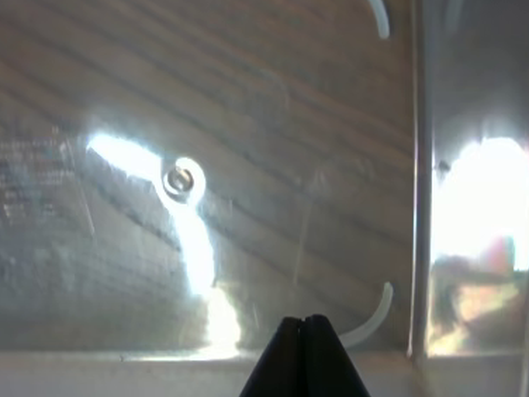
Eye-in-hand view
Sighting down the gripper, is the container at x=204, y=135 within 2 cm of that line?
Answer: No
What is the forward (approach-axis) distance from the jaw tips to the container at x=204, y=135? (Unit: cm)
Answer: 8.5 cm
